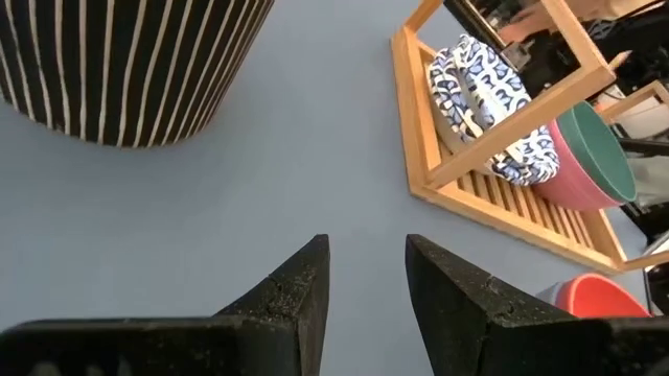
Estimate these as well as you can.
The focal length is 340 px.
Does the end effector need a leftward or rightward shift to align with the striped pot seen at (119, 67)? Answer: left
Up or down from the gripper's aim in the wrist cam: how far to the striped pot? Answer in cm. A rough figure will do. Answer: 6 cm up
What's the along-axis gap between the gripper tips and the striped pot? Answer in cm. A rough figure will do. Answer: 5 cm
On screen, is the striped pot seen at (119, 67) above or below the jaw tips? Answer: above
